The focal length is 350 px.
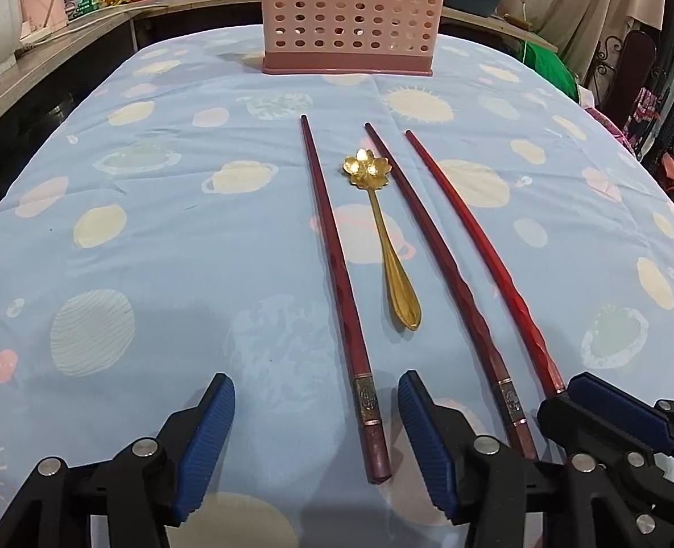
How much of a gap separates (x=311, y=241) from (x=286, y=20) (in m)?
0.251

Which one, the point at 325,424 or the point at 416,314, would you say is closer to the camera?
the point at 325,424

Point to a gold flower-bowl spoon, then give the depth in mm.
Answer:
(381,230), 178 mm

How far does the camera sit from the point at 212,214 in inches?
6.91

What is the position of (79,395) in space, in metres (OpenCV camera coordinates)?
(-0.106, 0.050, 0.109)

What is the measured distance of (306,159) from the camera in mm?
211

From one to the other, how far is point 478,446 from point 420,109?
0.889 ft

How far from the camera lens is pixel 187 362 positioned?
12.6cm

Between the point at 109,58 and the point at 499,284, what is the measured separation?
81.0 centimetres

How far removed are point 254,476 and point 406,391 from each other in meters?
0.060

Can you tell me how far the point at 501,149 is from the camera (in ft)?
0.806

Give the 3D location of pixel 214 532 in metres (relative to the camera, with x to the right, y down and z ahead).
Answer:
(-0.040, 0.086, 0.088)

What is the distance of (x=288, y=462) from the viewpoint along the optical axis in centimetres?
10.7

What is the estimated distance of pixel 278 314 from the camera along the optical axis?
143 millimetres

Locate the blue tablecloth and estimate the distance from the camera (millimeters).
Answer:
[143,259], 154 millimeters

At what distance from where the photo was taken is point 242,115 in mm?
246

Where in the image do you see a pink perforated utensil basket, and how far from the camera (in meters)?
[350,19], 0.272 meters

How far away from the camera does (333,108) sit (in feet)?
0.850

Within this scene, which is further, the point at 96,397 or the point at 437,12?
the point at 437,12

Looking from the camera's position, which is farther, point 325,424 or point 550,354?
point 550,354
